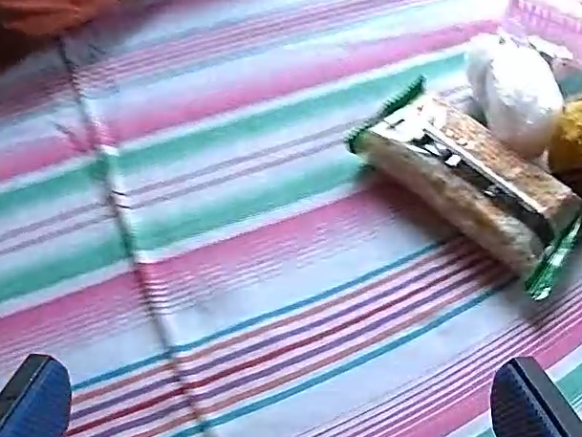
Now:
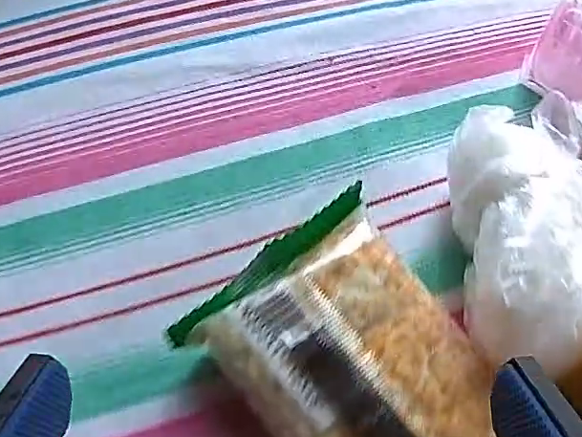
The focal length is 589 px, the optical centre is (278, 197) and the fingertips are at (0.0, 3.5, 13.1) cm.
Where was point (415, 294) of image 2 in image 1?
[462, 115]
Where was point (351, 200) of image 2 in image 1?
[420, 86]
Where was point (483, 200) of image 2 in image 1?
[484, 75]
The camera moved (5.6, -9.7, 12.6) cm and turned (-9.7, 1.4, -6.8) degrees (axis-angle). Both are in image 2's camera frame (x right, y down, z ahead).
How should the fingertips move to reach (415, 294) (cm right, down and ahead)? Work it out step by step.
In image 1: (462, 115)
Lens distortion: small
With the camera's turn undone = (462, 115) rotated by (9.7, -1.4, 6.8) degrees = (467, 34)
Parallax in y = 34 - 294 = -260 px
Pixels from centre = 34 - 197 = -163 px
Depth = (focal length * move down - pixels from centre * move ahead) / parallax = (589 * (-9.7) - (-163) * 12.6) / (-260) = (-5713.3 - (-2053.8)) / (-260) = -3659.5 / (-260) = 14.1 cm
Right of the camera = (x - centre x) * depth / focal length = (415 - 278) * 14.1 / 589 = 3.3 cm
Down from the camera = (y - centre y) * depth / focal length = (294 - 197) * 14.1 / 589 = 2.3 cm
From the fingertips = (right, down, depth) - fingertips = (3.3, 2.3, 14.1) - (0.0, 3.5, 13.1) = (3.3, -1.2, 1.0) cm
Would closing now pinch that exact spot? maybe
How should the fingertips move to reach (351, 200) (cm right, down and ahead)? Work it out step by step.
In image 1: (420, 86)
Lens distortion: small
With the camera's turn undone = (420, 86) rotated by (9.7, -1.4, 6.8) degrees = (430, -3)
Parallax in y = -3 - 200 = -203 px
Pixels from centre = -3 - 197 = -200 px
Depth = (focal length * move down - pixels from centre * move ahead) / parallax = (589 * (-9.7) - (-200) * 12.6) / (-203) = (-5713.3 - (-2520)) / (-203) = -3193.3 / (-203) = 15.7 cm
Right of the camera = (x - centre x) * depth / focal length = (351 - 278) * 15.7 / 589 = 1.9 cm
Down from the camera = (y - centre y) * depth / focal length = (200 - 197) * 15.7 / 589 = 0.1 cm
From the fingertips = (right, down, depth) - fingertips = (1.9, 0.1, 15.7) - (0.0, 3.5, 13.1) = (1.9, -3.4, 2.6) cm
Would closing now pinch that exact spot? no
